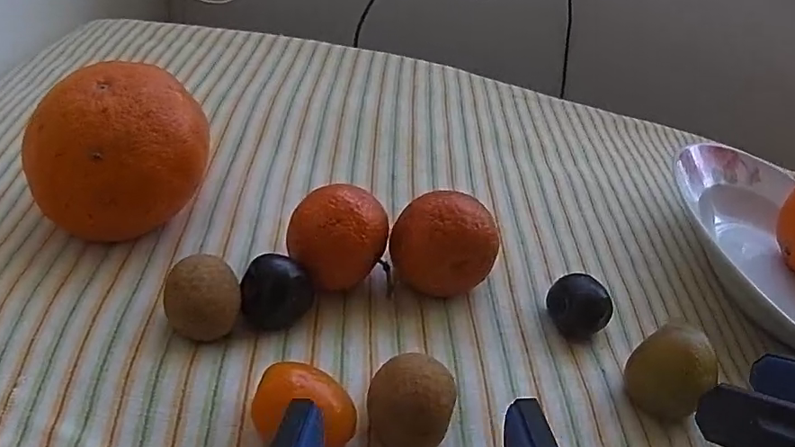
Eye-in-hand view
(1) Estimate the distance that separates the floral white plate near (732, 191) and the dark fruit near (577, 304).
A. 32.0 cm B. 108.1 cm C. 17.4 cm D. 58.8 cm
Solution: C
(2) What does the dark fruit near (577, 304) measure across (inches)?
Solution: 0.9 in.
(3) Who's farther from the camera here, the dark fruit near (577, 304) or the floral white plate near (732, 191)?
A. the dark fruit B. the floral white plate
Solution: B
